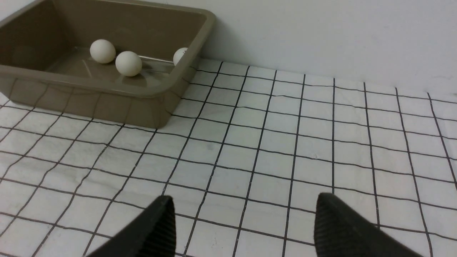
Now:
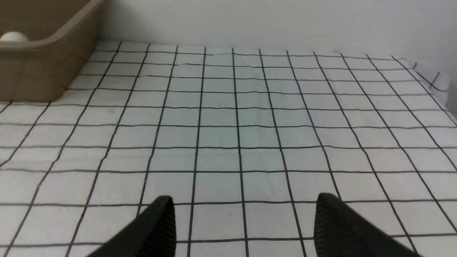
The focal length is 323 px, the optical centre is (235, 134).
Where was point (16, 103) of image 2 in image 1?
[128, 126]
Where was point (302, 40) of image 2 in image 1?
[415, 79]
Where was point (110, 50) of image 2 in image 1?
[211, 71]
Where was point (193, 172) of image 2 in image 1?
[283, 237]
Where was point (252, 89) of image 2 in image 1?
[352, 137]
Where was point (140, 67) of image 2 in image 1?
[238, 96]
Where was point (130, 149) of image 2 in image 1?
[225, 197]
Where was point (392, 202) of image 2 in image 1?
out of view
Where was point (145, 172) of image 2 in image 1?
[237, 229]
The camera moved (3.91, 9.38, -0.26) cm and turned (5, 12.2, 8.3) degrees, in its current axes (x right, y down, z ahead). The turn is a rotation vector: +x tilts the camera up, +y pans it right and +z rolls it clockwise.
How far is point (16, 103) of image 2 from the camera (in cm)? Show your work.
Same point in image 1: (128, 126)
Lens distortion: small
Corrected for the turn = (128, 126) rotated by (-5, -12.2, -8.3) degrees = (46, 177)
Shift in y = 177 − 103 = 74 px
Pixels from centre = 177 − 134 = 43 px
Depth = (focal length × move down − pixels from centre × move ahead) / shift = (323 × 9.38 − 43 × (-0.26)) / 74 = (3029.74 − (-11.18)) / 74 = 3040.92 / 74 = 41.1 cm
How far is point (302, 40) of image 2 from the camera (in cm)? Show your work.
Same point in image 1: (415, 79)
Lens distortion: small
Corrected for the turn = (415, 79) rotated by (-5, -12.2, -8.3) degrees = (325, 93)
Shift in y = 93 − 40 = 53 px
Pixels from centre = 93 − 134 = -41 px
Depth = (focal length × move down − pixels from centre × move ahead) / shift = (323 × 9.38 − (-41) × (-0.26)) / 53 = (3029.74 − 10.66) / 53 = 3019.08 / 53 = 57.0 cm
